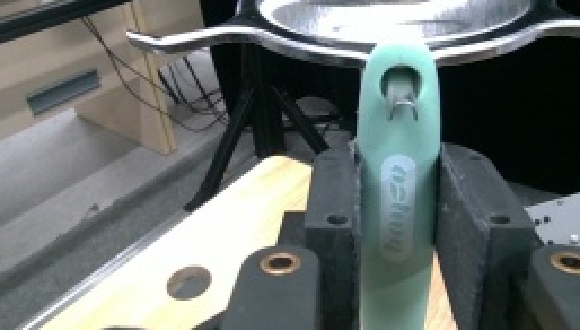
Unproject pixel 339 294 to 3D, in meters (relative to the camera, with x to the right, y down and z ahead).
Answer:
(0.008, 0.021, 0.080)

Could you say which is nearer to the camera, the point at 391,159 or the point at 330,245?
the point at 330,245

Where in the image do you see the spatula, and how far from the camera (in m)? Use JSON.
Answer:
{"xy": [396, 227], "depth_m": 0.112}

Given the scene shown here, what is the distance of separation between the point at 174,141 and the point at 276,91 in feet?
1.661

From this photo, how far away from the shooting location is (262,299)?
6.4cm

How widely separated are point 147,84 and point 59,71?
0.299 meters

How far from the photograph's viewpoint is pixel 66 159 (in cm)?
193.6

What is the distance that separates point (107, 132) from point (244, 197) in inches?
61.41

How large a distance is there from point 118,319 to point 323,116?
5.113 ft

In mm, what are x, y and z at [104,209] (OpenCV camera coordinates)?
(-598, 143, 1677)

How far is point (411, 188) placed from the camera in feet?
0.346

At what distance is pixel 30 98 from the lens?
1.470m

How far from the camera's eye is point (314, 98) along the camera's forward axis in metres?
2.001

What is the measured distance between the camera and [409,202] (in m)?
0.108

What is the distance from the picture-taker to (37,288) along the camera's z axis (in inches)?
56.06

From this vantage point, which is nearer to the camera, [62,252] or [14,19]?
[14,19]

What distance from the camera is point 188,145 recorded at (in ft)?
6.405

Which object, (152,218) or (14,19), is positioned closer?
(14,19)
